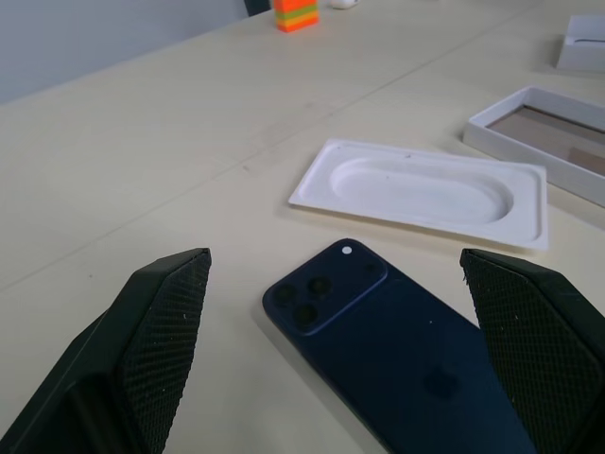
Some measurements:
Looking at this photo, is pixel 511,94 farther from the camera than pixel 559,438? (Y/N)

Y.

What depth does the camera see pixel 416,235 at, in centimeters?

Roughly 24.3cm.

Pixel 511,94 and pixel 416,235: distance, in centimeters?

Roughly 21.8cm.

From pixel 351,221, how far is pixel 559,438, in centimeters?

Roughly 19.8cm.

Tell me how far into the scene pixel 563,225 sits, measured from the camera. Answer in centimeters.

Roughly 23.6cm.

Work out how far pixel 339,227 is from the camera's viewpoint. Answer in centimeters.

Roughly 25.5cm.

